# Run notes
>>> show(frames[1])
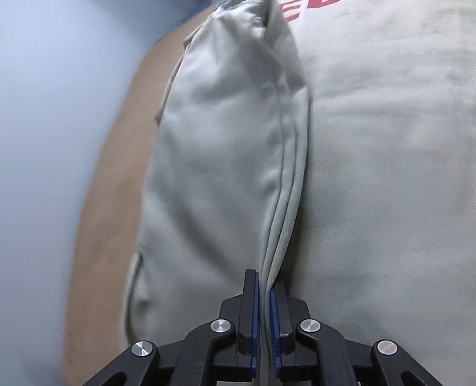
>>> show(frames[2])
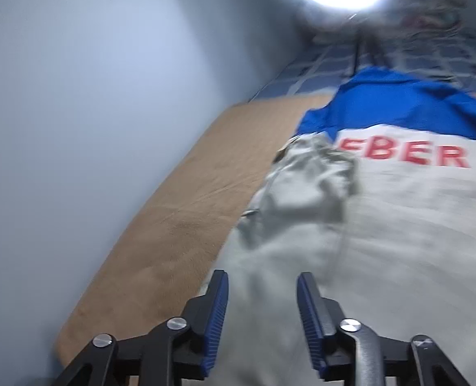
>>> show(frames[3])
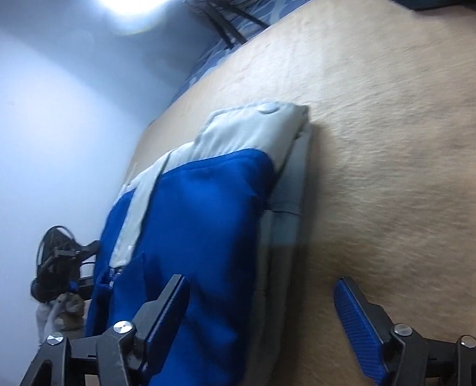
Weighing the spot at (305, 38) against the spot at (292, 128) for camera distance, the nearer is the spot at (292, 128).
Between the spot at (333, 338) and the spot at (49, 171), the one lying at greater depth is the spot at (49, 171).
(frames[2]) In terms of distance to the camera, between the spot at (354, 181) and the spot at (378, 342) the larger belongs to the spot at (354, 181).
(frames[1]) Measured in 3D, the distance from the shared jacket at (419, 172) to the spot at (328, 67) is 9 cm.
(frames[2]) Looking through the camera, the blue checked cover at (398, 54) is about 59 cm away.
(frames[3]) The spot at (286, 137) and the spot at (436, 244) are 11 cm apart.
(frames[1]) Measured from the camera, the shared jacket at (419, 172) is 8 cm away.
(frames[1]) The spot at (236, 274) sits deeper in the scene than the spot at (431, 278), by 5 cm.
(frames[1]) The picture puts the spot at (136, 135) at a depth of 30 cm.
